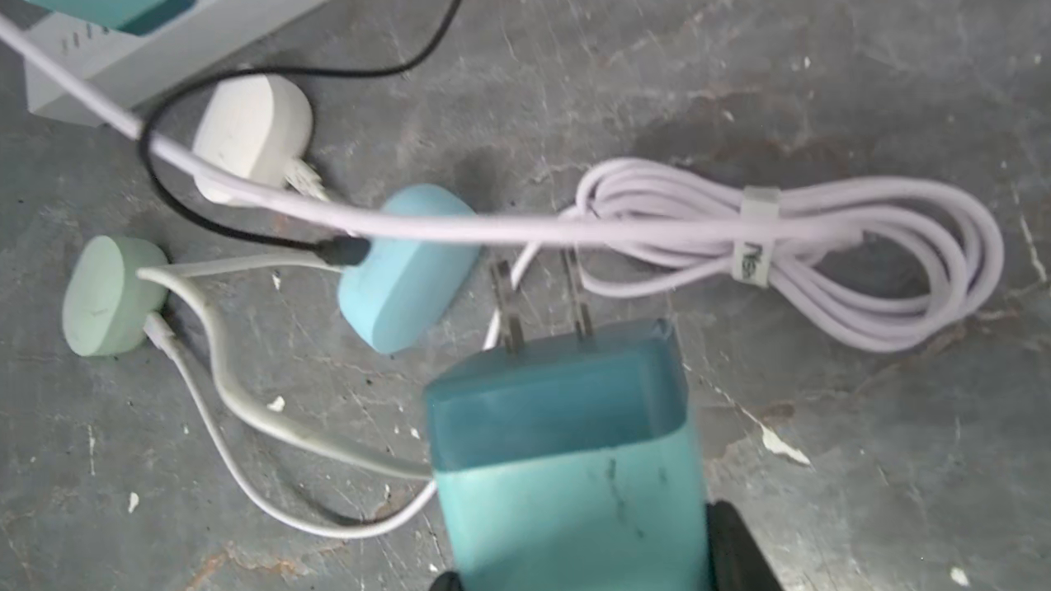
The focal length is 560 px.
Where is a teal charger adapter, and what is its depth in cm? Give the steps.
Pixel: (563, 440)
Edge pixels: (442, 507), (702, 476)
Span in the image = sqrt((702 - 442)^2 + (507 - 476)^2) = 262 px
Physical span ≈ 3.8 cm
Distance from the camera = focal length * physical span / span in the image = 560 * 3.8 / 262 = 8.1 cm
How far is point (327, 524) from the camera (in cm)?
24.1
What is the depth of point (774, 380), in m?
0.189
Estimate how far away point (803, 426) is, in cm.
18.4
